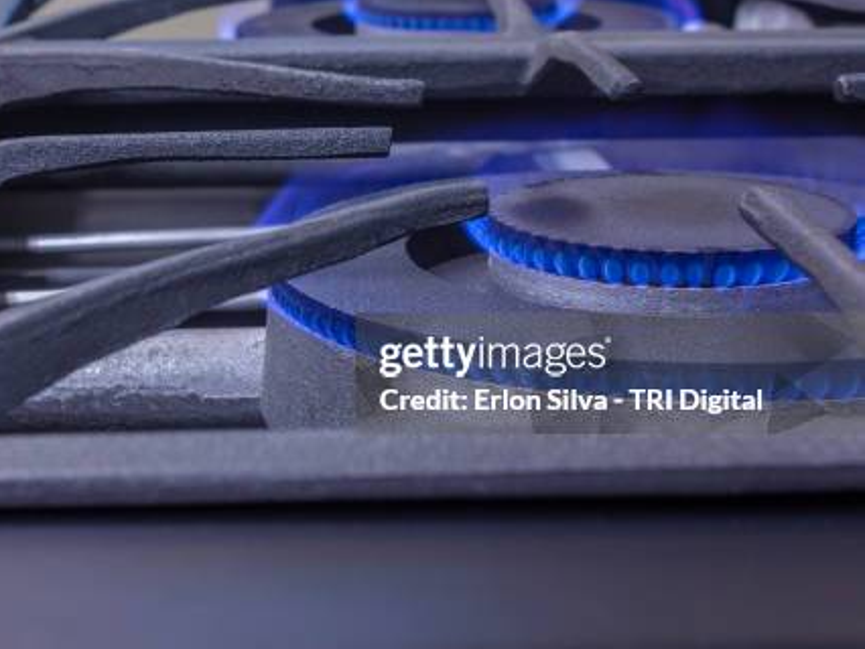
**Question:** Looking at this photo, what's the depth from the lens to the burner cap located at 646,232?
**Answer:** Roughly 63.3 cm.

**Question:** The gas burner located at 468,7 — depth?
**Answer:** Roughly 88.2 cm.

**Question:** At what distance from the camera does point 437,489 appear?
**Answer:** Roughly 51.2 cm.

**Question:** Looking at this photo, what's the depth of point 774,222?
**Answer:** Roughly 59.8 cm.

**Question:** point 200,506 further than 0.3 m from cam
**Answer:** Yes.

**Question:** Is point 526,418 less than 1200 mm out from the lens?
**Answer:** Yes.

